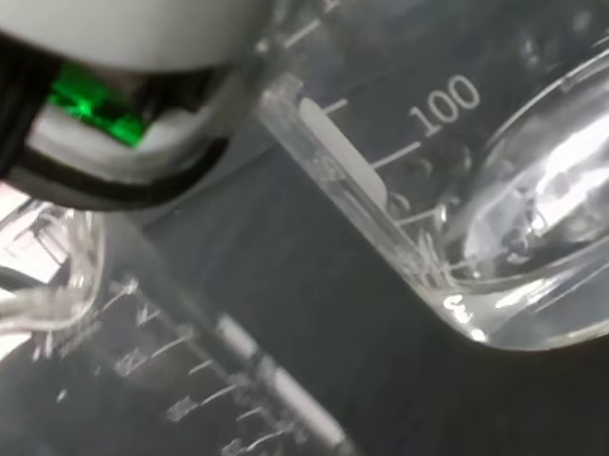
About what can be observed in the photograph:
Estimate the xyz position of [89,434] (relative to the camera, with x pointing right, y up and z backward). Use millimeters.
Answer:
(-37, -35, -156)

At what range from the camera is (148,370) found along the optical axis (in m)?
0.160

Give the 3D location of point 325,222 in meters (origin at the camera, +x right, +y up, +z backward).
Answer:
(0.008, 0.002, -0.350)

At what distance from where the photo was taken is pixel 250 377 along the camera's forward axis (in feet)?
0.566

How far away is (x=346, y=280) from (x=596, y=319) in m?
0.119

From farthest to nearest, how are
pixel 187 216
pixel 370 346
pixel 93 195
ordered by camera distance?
pixel 187 216
pixel 370 346
pixel 93 195

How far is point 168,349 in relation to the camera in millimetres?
161

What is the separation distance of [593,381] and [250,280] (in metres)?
0.195

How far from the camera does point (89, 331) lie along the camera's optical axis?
6.00 inches

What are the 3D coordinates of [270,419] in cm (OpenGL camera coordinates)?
(-0.7, -3.7, -17.4)

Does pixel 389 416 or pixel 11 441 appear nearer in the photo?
pixel 11 441

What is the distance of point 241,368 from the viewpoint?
171 millimetres

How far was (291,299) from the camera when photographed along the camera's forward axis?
0.316m

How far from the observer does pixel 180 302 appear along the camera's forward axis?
6.50 inches

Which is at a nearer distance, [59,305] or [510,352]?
[59,305]

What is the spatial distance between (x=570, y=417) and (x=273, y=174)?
11.35 inches

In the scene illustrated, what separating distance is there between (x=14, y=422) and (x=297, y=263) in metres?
0.194

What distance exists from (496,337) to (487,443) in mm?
26

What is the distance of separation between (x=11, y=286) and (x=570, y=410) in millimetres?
119

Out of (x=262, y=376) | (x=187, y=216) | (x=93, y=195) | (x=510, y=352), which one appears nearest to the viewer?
(x=93, y=195)

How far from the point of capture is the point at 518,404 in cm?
19.0

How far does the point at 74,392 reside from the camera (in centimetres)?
15.3

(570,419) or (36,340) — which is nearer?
(36,340)
